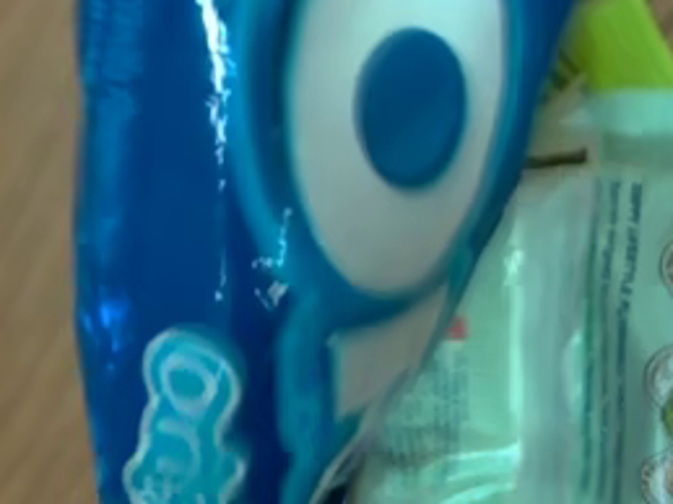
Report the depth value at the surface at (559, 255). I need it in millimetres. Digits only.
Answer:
205
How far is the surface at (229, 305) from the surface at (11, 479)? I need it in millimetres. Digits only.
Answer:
221
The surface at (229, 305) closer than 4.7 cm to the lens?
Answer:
Nope
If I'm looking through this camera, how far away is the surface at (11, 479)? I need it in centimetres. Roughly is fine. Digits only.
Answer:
26
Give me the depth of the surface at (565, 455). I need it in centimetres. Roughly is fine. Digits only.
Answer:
21
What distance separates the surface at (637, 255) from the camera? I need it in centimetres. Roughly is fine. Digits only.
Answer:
20
